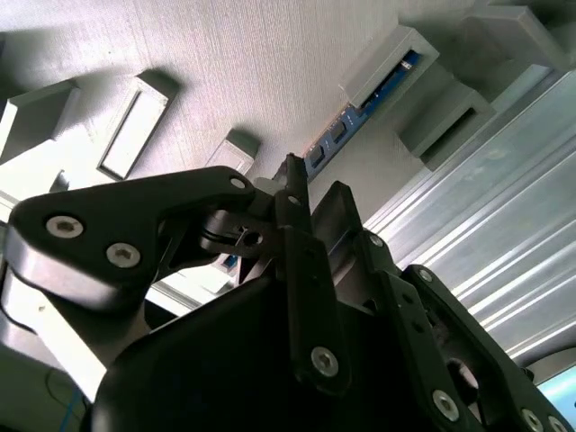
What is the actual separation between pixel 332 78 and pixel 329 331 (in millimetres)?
125

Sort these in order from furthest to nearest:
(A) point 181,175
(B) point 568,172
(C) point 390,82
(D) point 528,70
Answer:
(B) point 568,172
(D) point 528,70
(C) point 390,82
(A) point 181,175

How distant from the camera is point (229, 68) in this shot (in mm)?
162

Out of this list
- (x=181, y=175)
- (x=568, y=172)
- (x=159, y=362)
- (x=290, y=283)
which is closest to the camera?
(x=159, y=362)

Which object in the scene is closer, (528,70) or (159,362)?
(159,362)

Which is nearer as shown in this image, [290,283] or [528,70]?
[290,283]

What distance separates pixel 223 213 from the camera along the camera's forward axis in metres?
0.105

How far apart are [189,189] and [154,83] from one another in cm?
8.5

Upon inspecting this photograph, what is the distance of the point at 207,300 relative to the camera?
0.248 meters

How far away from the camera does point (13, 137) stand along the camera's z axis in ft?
0.484

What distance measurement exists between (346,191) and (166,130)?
0.095 m

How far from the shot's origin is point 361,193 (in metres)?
0.195

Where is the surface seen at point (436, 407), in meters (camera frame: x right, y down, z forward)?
(0.028, 0.036, 0.066)

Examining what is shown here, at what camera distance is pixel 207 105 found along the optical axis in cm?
17.1

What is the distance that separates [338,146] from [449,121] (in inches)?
1.86

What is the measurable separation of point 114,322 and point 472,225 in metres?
0.200

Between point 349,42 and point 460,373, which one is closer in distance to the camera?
point 460,373

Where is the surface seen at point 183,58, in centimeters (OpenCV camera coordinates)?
(-4.7, -7.0, 16.0)

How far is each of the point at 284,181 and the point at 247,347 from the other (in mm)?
86

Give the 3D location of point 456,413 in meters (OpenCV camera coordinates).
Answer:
(0.032, 0.038, 0.067)

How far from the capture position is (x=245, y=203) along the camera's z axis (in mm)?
112

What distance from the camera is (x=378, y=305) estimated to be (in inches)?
3.76

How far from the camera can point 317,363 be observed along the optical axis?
0.066 m
